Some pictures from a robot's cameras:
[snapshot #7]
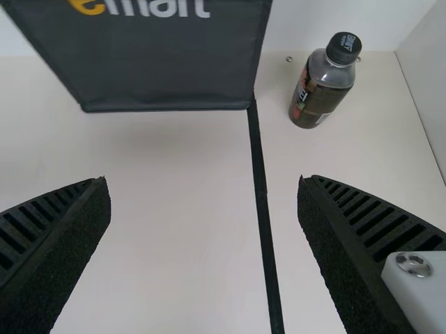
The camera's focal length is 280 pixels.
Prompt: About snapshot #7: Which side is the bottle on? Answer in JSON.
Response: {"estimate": "right"}

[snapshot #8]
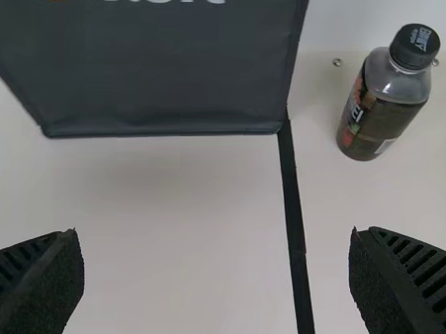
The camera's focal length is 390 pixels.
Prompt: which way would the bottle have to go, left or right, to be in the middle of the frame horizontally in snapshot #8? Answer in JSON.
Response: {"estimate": "left"}

